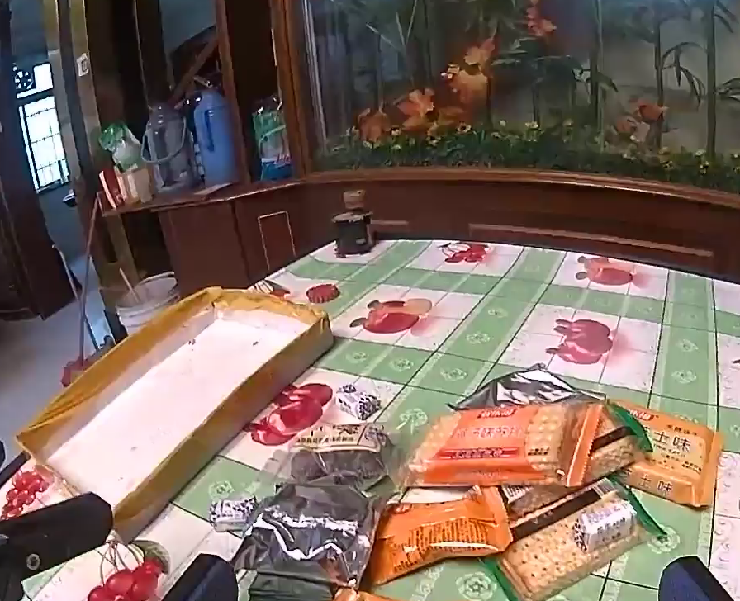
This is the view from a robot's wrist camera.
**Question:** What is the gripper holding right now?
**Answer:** The gripper doesn't appear to be holding anything.

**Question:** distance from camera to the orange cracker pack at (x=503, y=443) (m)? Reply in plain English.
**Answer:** The range from the camera to the orange cracker pack at (x=503, y=443) is 0.288 m.

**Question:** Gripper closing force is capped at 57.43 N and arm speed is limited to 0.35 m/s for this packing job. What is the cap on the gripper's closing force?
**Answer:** 57.43 N

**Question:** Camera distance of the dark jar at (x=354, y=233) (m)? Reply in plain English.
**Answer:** In camera coordinates, the dark jar at (x=354, y=233) has a depth of 0.774 m.

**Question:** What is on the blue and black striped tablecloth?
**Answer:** The tablecloth is actually green and white checked with a red fruit print, and it has snack packets and an open box on it.

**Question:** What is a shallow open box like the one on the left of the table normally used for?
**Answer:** It is normally used for holding or storing small items together.

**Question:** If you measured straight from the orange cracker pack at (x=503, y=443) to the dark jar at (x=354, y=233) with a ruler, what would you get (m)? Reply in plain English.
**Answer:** The vector from the orange cracker pack at (x=503, y=443) to the dark jar at (x=354, y=233) has a length of 0.532 m.

